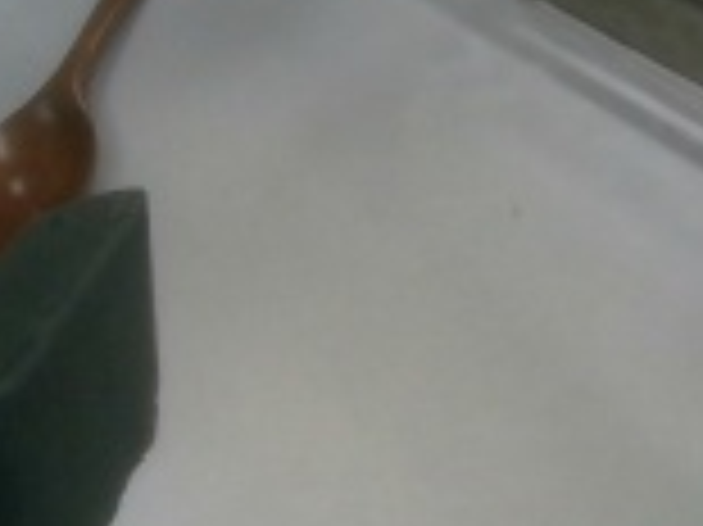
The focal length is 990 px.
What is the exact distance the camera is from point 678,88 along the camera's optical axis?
0.919ft

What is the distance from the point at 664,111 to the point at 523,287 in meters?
0.072

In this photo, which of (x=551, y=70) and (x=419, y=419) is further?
(x=551, y=70)

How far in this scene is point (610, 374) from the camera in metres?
0.236

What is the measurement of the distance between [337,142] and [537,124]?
58mm

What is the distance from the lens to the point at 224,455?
0.239 metres

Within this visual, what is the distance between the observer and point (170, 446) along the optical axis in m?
0.242

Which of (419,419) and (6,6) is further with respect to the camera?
(6,6)

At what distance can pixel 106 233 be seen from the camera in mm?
91

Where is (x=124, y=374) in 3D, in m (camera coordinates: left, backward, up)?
(0.021, -0.091, -0.010)

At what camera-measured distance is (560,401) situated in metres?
0.234

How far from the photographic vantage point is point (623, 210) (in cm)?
26.1

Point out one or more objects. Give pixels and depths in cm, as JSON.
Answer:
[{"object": "brown wooden spoon", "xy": [52, 102], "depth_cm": 29.7}]

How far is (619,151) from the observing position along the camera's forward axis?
27.2cm

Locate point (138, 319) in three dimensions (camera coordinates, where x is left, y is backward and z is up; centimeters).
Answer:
(2.0, -9.5, -0.5)

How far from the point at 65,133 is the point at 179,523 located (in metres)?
0.122

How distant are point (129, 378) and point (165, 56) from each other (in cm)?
24.1

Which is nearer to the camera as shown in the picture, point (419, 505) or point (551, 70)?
point (419, 505)
